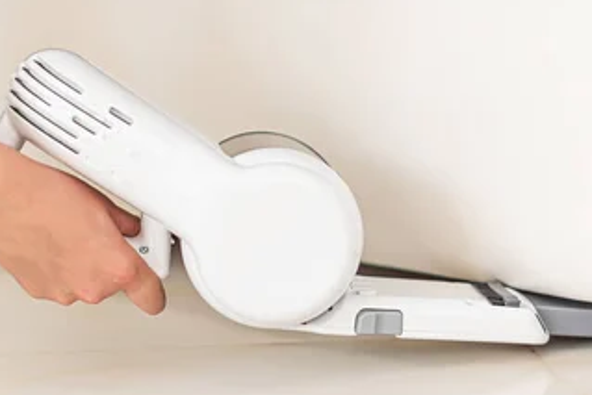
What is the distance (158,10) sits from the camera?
1.12 m

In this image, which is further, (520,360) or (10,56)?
(10,56)

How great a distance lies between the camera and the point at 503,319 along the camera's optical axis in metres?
0.91

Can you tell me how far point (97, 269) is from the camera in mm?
834

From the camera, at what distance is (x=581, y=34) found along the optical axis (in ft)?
2.76

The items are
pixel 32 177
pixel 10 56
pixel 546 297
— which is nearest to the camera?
pixel 32 177

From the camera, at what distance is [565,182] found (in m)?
0.88

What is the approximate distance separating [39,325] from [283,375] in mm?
265

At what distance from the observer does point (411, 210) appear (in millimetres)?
999

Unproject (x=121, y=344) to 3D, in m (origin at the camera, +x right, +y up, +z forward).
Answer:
(-0.14, -0.12, 1.02)

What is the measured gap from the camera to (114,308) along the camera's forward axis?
1119 millimetres

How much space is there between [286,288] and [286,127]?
0.76ft

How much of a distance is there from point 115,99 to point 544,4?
0.29 m

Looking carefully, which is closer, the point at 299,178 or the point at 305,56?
the point at 299,178

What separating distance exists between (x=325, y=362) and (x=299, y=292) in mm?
102

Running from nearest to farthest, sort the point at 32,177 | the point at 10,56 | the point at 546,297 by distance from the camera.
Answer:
the point at 32,177, the point at 546,297, the point at 10,56

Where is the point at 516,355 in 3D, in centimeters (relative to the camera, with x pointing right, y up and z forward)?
(16, -12, 94)

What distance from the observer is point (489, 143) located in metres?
0.92

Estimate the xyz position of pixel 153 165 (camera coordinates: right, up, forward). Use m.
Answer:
(-0.09, 0.02, 0.84)

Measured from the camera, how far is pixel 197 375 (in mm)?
925

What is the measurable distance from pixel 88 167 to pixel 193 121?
0.29 m

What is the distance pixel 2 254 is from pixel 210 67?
0.34 m
